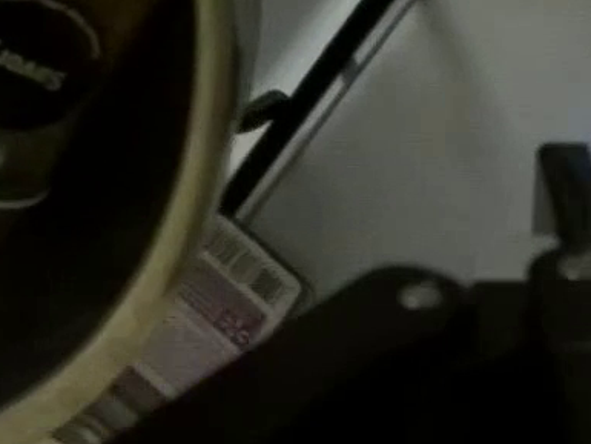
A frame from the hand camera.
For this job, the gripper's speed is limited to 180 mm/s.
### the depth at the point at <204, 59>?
about 0.166 metres

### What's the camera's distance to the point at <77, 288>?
about 0.226 metres

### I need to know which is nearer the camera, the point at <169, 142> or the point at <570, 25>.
the point at <169, 142>

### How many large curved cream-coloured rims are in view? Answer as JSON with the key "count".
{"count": 1}

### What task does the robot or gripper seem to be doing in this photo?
The exact task can't be told from this view, but the gripper seems to be working close to some objects on a pale surface.

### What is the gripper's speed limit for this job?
180 mm/s

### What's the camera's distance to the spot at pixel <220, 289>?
about 0.276 metres

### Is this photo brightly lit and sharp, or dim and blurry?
It is dim and blurry.

